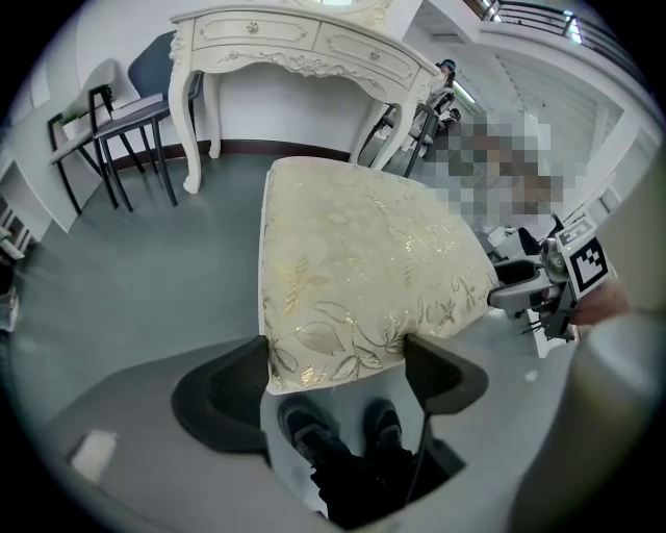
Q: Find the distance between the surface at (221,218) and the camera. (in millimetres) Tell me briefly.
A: About 567mm from the camera.
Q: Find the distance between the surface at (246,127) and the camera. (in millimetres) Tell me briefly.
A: About 708mm from the camera.
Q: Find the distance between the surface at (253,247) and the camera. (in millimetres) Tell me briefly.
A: About 549mm from the camera.
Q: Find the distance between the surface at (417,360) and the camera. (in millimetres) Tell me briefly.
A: About 68mm from the camera.
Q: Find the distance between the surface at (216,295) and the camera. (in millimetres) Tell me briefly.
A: About 425mm from the camera.
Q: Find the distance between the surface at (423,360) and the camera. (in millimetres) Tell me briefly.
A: About 64mm from the camera.
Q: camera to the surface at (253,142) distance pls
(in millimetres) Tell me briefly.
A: 798mm from the camera.
